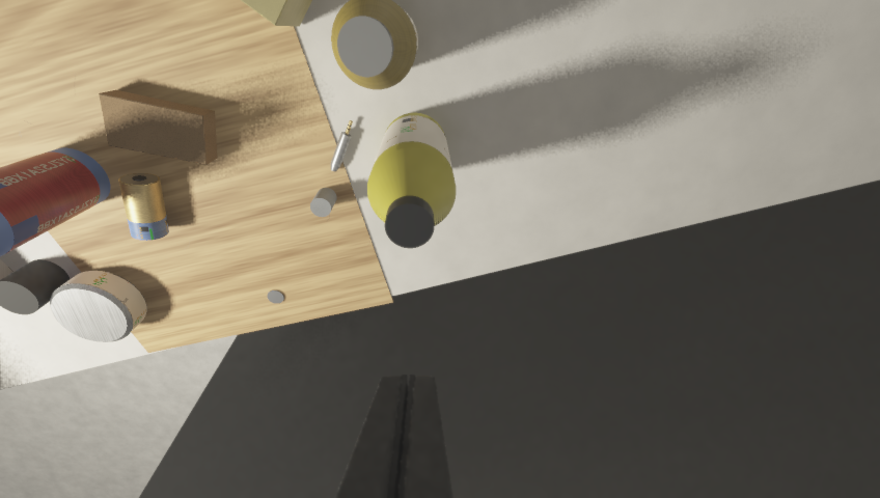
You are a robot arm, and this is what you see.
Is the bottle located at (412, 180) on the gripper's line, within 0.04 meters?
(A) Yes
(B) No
(A) Yes

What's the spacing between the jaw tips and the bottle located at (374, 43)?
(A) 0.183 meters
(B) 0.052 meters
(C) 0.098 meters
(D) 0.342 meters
(A) 0.183 meters

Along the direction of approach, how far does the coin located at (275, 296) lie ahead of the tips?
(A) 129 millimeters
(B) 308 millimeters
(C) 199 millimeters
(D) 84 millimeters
(B) 308 millimeters

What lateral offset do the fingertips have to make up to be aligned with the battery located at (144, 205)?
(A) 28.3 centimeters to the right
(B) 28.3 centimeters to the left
(B) 28.3 centimeters to the left

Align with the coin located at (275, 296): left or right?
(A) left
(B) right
(A) left

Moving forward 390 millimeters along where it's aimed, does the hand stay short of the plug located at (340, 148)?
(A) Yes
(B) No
(B) No

